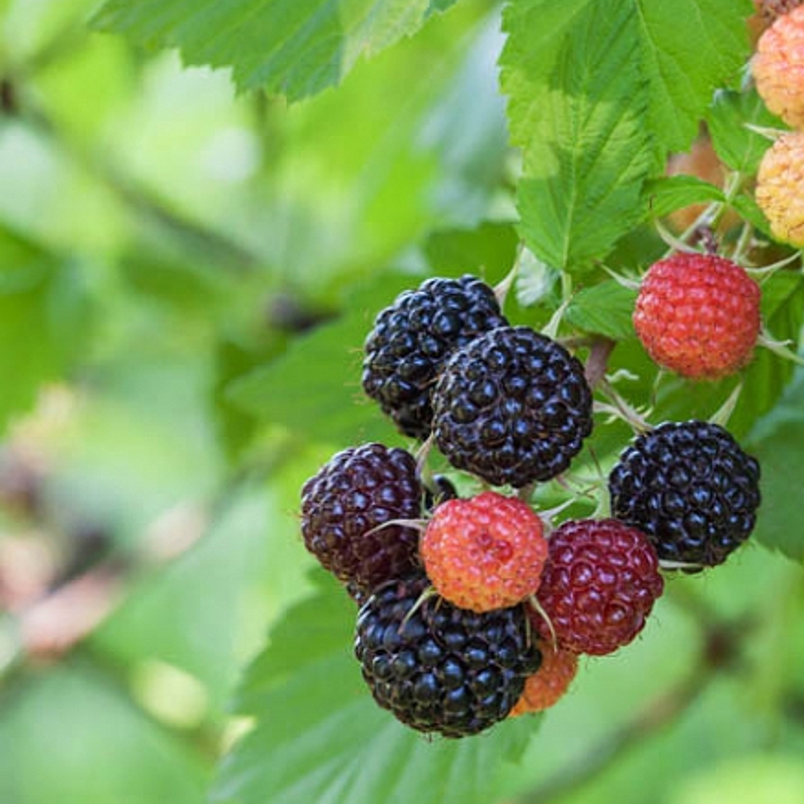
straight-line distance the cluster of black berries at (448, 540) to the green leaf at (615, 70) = 5 centimetres
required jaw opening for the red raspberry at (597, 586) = 1 centimetre
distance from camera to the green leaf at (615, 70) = 22 centimetres
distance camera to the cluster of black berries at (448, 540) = 20 centimetres
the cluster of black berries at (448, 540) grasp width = 4 centimetres
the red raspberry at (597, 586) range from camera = 20 centimetres
